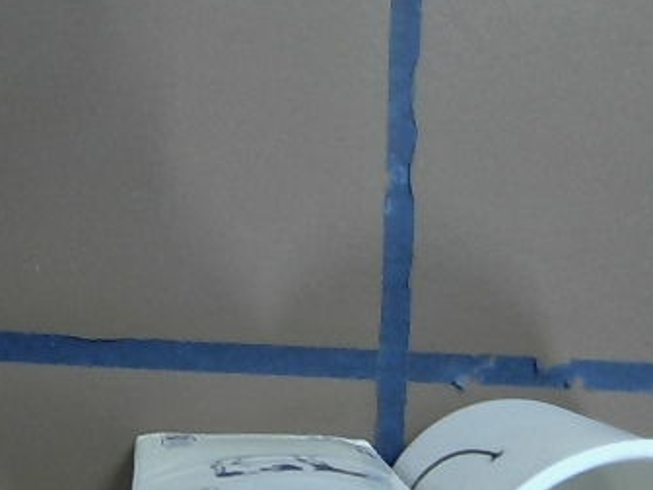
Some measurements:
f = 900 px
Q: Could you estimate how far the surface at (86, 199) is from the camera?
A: 276mm.
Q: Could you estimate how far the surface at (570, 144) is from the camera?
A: 305mm.
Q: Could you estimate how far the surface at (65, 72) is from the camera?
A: 276mm.
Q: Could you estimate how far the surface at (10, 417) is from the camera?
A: 271mm.
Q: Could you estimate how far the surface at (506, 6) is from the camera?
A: 301mm.
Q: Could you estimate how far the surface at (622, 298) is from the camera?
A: 308mm.
